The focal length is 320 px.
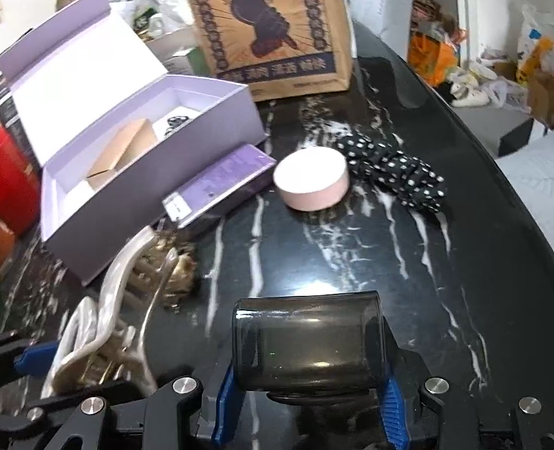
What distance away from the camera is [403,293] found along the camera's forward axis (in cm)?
15.9

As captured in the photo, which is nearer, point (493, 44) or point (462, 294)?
point (462, 294)

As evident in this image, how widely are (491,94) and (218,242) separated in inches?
72.61

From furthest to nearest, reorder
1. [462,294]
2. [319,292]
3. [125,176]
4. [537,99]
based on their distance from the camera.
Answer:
1. [537,99]
2. [125,176]
3. [319,292]
4. [462,294]

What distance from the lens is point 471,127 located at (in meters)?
1.328

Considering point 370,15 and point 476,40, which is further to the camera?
point 476,40

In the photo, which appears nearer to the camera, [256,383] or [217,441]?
[217,441]

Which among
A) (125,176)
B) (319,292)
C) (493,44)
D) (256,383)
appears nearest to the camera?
(256,383)

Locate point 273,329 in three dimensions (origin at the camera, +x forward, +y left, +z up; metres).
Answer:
(0.087, 0.001, -0.029)

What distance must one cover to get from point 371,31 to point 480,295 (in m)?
0.570

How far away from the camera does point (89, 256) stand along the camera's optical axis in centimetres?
24.0

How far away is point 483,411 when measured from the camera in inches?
2.38

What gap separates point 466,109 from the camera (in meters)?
1.434

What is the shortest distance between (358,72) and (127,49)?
347mm

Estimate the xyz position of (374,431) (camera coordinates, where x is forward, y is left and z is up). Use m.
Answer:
(0.117, -0.042, -0.092)

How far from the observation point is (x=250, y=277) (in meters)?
0.200

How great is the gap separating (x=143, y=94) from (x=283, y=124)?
231mm

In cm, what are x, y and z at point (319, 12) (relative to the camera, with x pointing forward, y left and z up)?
(26.9, -3.6, 21.3)

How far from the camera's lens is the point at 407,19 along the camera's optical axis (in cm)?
51.2

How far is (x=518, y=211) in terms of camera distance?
167 mm

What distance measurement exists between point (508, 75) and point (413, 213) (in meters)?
2.035

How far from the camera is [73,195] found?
1.237ft
